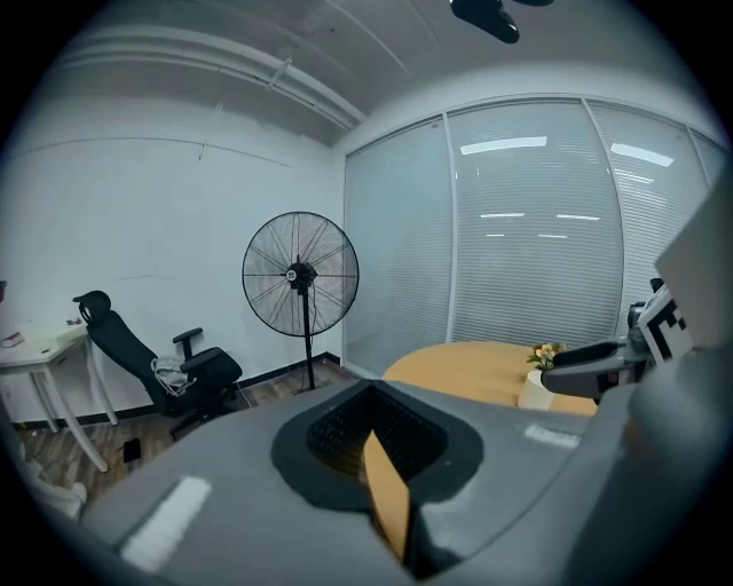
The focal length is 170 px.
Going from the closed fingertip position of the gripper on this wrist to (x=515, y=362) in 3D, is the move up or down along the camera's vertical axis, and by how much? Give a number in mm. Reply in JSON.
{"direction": "down", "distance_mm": 204}

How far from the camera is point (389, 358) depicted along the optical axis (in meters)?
1.418

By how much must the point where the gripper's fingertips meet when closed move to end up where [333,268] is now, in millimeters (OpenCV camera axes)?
(-224, -217, 918)

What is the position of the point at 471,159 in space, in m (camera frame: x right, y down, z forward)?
(0.658, -0.880, 0.851)

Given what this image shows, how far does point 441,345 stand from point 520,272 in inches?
25.07

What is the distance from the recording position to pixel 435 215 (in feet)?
3.487

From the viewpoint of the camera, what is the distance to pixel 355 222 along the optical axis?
58.72 inches

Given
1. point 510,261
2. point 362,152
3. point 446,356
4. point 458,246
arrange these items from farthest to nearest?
point 362,152
point 458,246
point 510,261
point 446,356

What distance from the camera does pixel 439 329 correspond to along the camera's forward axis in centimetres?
113.5

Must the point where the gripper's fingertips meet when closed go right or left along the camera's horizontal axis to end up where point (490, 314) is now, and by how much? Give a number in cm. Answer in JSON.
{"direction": "right", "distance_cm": 72.9}

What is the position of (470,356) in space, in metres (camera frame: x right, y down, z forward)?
(0.405, 0.247, 0.619)

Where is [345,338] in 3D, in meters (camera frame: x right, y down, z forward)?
(-0.247, 0.441, 1.728)

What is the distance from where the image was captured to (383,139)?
1202 millimetres

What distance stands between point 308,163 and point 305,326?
5.221 feet

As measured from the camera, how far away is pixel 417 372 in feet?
1.739

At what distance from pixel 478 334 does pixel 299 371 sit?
63.17 inches

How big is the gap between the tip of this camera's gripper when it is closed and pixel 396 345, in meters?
1.315

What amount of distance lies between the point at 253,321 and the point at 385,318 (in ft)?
3.577

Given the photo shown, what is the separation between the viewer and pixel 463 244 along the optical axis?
3.225 feet

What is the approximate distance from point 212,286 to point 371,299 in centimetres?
125.5

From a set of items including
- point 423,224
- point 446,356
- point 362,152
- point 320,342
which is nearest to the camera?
point 446,356

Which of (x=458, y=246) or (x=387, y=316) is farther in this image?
(x=387, y=316)

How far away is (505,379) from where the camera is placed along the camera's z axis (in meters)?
0.433

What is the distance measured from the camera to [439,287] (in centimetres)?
111.0

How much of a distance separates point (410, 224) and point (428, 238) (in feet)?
0.581

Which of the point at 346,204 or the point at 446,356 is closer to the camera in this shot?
the point at 446,356

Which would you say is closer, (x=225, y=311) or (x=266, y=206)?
(x=225, y=311)
